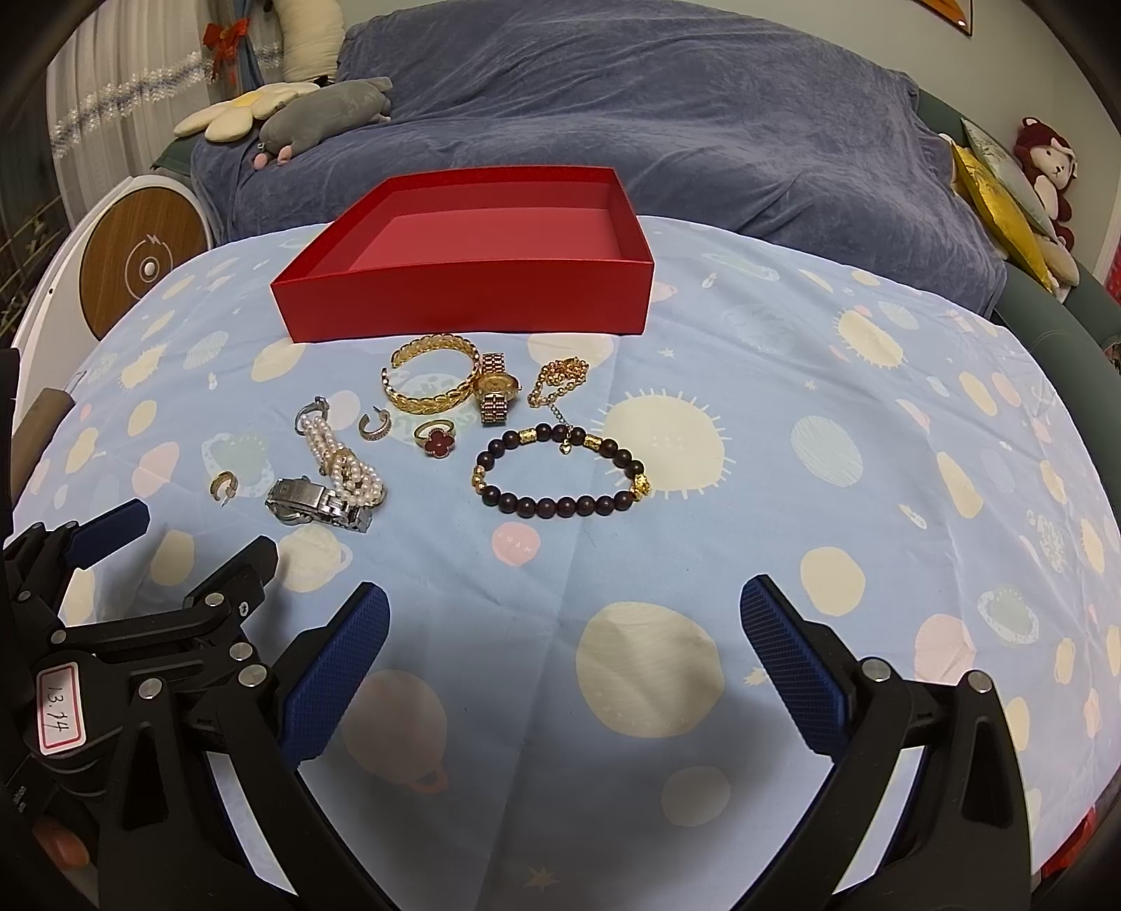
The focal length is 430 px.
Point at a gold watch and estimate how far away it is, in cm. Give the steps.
Pixel: (496, 387)
Endpoints: (475, 389), (520, 389)
Size in the image = 520 - 475 = 45 px
True size ≈ 2.2 cm
Depth = focal length * true size / size in the image = 430 * 2.2 / 45 = 21.0 cm
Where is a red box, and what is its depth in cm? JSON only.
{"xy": [539, 248], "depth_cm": 33.4}
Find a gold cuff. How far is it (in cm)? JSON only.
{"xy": [429, 343], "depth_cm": 24.4}
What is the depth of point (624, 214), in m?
0.302
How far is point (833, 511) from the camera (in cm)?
17.7
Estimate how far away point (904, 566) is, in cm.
15.6
